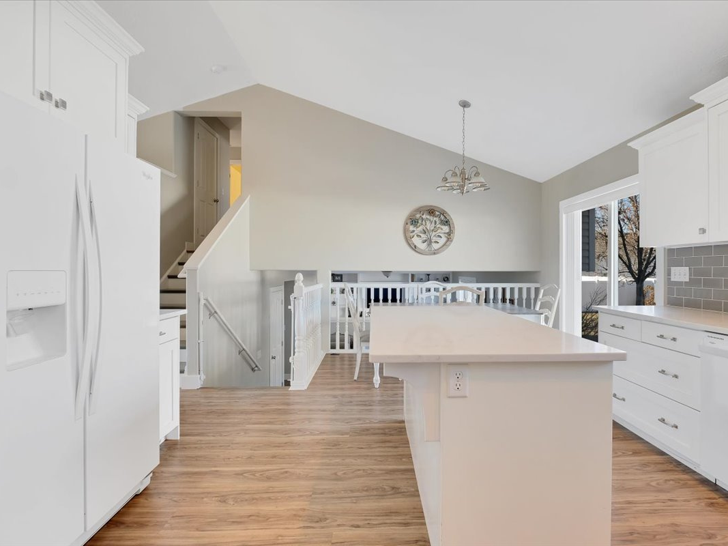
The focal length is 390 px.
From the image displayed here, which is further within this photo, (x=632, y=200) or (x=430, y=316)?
(x=632, y=200)

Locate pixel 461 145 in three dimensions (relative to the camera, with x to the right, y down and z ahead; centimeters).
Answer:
(126, -164, 502)

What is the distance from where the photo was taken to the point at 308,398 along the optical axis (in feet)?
11.8

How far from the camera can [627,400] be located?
263 cm

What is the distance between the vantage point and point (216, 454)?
253 centimetres

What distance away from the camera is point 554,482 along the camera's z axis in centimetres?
135

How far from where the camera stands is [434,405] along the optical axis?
136cm

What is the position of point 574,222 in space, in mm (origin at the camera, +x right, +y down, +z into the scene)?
(2505, -597, 4590)

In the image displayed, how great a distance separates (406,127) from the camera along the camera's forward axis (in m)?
5.03

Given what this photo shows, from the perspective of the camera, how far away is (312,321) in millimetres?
4573

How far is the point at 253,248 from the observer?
548 centimetres

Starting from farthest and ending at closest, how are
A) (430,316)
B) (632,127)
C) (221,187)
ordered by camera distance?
(221,187) → (632,127) → (430,316)

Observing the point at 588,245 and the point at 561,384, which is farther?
the point at 588,245

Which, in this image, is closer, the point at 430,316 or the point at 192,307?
the point at 430,316

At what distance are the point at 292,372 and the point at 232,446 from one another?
1278 mm

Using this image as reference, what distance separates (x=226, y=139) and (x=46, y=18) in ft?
20.0

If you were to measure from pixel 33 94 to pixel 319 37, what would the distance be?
2.60 meters

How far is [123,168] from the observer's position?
183cm

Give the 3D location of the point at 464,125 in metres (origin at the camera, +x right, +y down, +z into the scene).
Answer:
(1.13, -1.63, 4.33)

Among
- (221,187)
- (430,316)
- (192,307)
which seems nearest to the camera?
(430,316)

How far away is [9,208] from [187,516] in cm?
151

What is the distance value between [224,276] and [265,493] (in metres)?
3.09

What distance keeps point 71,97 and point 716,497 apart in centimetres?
369
